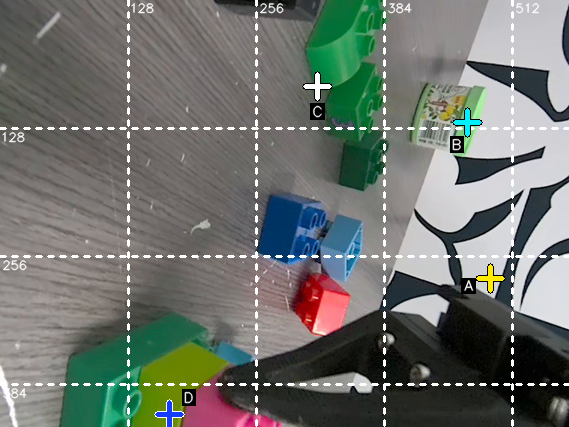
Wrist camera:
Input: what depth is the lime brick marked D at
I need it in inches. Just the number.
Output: 6.1
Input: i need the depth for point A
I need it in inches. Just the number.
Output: 32.2
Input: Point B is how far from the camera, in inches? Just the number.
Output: 22.4
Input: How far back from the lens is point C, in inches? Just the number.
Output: 11.4
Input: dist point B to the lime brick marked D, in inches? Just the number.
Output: 19.1
